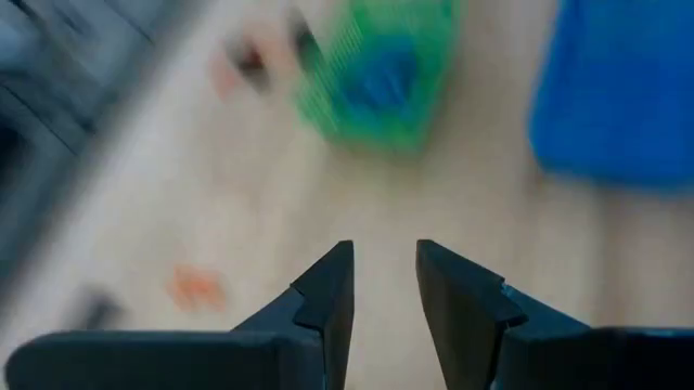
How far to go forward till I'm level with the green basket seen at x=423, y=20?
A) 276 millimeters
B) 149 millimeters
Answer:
A
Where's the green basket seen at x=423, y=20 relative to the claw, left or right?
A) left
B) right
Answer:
B
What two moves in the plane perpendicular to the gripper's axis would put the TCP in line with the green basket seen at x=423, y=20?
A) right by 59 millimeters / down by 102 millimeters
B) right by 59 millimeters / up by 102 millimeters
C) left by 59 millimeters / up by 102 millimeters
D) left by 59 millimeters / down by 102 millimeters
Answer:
B
